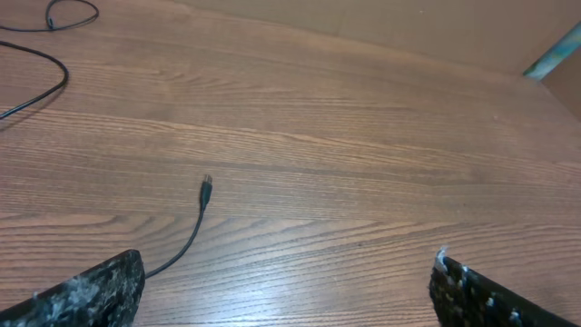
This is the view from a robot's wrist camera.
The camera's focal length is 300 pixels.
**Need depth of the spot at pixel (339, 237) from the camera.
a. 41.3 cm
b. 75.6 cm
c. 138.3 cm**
a.

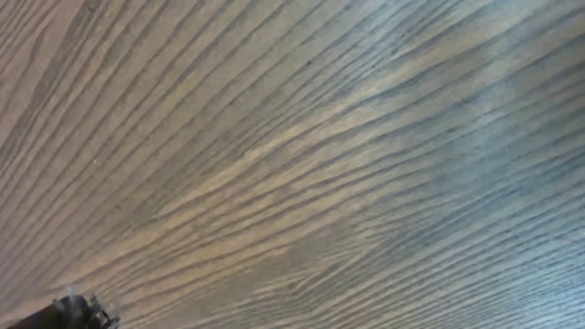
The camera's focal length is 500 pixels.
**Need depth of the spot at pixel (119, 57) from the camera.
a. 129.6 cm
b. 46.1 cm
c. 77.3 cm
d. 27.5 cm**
d.

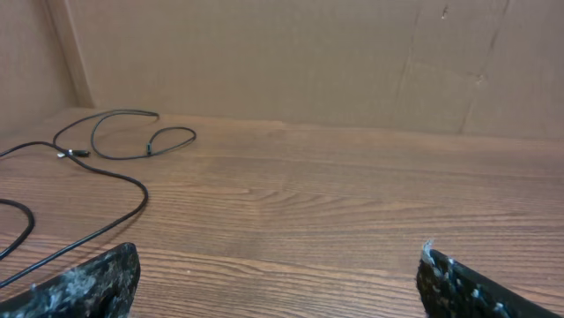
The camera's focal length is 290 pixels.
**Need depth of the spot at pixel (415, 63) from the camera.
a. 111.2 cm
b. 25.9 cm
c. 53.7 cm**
c.

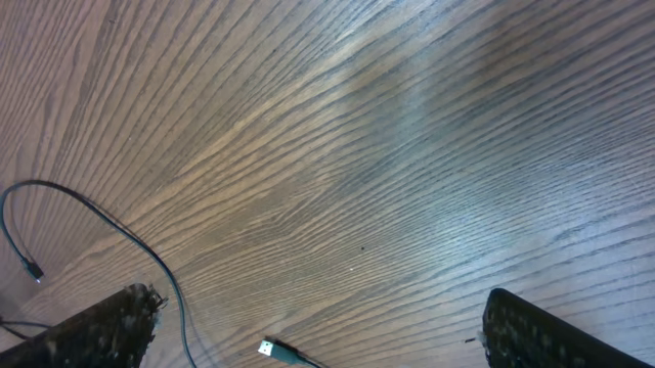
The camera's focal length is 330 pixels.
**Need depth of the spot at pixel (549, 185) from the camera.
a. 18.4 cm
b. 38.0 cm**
a.

